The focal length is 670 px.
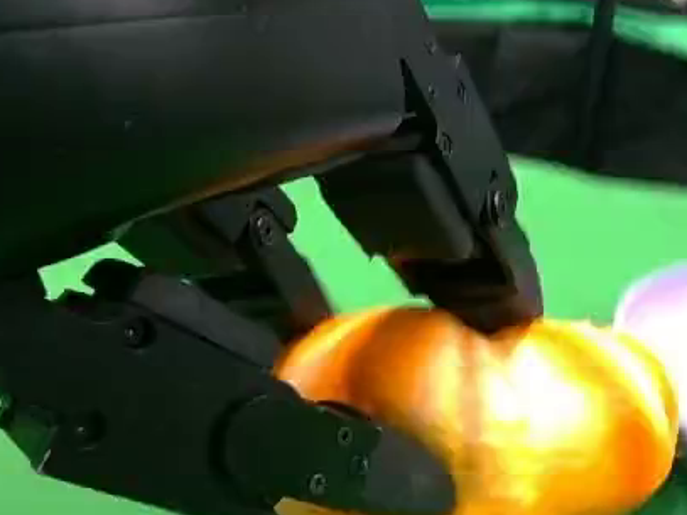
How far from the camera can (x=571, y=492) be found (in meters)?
0.138

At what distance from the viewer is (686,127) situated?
0.790 m

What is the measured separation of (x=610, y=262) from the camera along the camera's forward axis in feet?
1.172

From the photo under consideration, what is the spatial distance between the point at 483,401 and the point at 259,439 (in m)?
0.058

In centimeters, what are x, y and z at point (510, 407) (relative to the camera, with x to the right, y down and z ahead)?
(3.6, 3.3, 14.0)

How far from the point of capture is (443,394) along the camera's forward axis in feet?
0.450

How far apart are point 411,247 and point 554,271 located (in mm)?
235

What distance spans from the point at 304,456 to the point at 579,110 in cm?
81.8

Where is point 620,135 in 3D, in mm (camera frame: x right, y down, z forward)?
(350, -155, 823)

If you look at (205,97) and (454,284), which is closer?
(205,97)

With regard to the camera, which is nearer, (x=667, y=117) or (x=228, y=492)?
(x=228, y=492)

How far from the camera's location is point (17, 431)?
0.089 metres

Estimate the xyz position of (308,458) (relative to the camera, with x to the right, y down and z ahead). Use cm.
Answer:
(-0.6, 3.2, 10.6)

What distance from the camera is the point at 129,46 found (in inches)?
2.66

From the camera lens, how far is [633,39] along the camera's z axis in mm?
790

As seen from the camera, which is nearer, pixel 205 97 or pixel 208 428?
pixel 205 97

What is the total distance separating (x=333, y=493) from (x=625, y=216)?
384 millimetres

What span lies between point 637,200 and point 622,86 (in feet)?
1.296

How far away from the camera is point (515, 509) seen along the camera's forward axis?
0.134m

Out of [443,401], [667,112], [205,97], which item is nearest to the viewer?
[205,97]

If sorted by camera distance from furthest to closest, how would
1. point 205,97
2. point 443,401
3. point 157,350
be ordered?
point 443,401 → point 157,350 → point 205,97

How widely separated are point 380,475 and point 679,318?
199 mm

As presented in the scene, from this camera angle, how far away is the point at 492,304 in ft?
0.495
